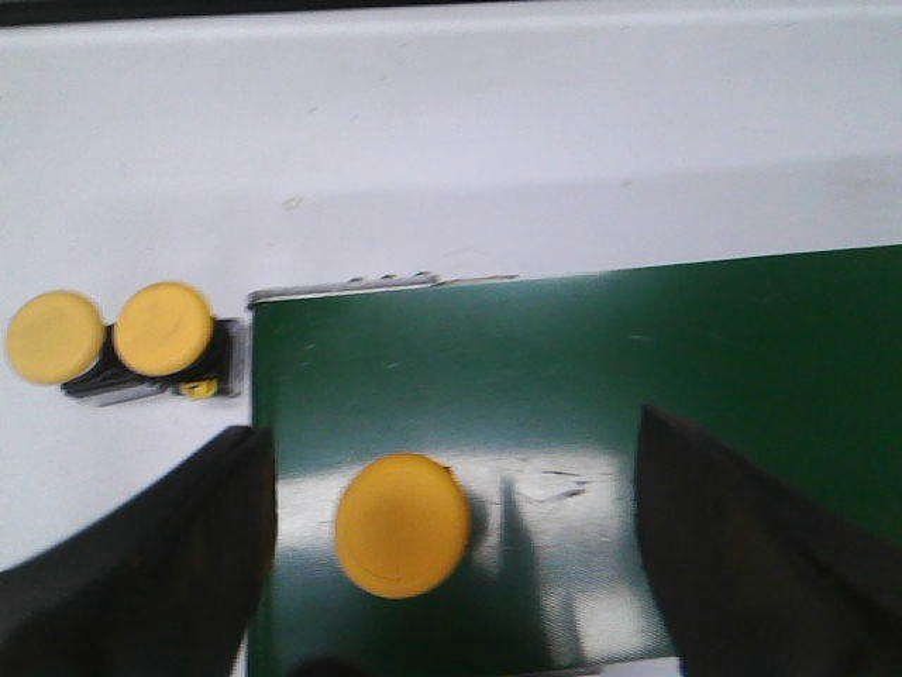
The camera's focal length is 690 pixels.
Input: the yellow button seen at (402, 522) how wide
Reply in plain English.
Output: About 3.9 cm.
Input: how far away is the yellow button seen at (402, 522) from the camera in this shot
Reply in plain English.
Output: The camera is 19.9 cm from the yellow button seen at (402, 522).
